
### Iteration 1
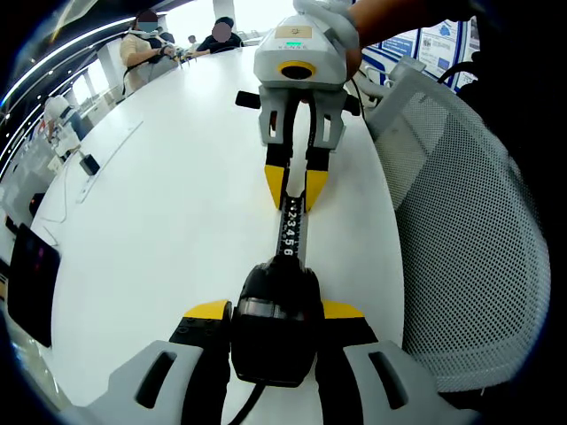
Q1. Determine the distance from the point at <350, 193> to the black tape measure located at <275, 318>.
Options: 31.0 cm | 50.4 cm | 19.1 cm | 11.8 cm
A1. 19.1 cm

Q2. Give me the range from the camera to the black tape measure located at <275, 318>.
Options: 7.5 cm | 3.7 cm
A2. 7.5 cm

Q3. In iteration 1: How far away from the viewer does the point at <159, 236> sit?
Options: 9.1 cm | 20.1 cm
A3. 20.1 cm

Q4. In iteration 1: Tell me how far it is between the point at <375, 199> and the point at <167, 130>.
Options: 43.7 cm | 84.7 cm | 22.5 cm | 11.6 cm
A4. 43.7 cm


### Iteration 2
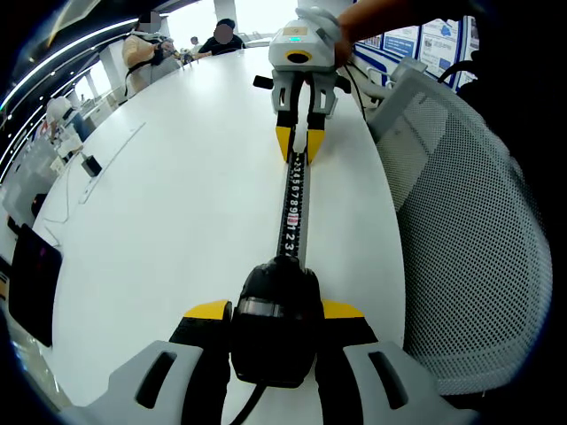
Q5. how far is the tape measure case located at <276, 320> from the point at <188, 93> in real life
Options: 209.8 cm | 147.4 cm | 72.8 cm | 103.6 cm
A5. 72.8 cm


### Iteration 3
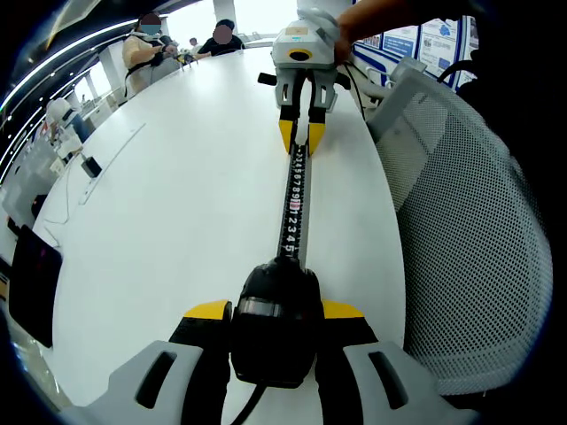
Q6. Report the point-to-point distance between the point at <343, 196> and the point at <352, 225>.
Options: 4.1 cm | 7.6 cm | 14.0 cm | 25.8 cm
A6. 4.1 cm

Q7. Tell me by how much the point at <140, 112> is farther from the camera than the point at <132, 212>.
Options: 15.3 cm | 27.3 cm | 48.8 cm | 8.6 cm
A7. 27.3 cm

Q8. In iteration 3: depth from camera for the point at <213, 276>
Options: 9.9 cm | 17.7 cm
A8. 17.7 cm

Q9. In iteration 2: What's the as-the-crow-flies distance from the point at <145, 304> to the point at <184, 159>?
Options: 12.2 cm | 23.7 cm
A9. 23.7 cm

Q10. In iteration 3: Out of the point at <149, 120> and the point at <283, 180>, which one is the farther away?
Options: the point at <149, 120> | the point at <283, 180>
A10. the point at <149, 120>

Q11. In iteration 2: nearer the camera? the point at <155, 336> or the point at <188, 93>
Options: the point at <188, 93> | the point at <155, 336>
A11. the point at <155, 336>

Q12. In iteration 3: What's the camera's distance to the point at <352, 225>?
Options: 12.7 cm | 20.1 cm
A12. 20.1 cm

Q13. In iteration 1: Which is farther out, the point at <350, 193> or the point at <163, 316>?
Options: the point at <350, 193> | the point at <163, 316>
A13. the point at <350, 193>

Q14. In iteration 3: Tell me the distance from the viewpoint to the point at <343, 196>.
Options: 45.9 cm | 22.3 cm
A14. 22.3 cm

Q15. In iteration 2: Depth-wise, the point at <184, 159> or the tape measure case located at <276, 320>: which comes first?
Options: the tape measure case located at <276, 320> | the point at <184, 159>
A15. the tape measure case located at <276, 320>

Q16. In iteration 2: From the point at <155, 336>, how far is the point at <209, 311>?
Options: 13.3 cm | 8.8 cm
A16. 13.3 cm

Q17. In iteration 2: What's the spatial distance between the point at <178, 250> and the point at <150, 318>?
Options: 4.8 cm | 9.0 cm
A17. 9.0 cm

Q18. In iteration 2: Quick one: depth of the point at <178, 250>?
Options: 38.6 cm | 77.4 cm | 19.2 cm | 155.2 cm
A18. 19.2 cm

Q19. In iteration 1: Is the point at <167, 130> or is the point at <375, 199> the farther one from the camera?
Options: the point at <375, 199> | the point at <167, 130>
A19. the point at <167, 130>

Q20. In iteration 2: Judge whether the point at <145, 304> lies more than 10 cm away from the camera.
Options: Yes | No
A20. Yes

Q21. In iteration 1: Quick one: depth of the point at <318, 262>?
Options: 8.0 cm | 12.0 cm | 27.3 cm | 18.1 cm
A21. 18.1 cm

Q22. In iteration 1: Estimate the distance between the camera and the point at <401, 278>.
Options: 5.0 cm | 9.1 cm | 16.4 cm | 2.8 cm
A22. 16.4 cm

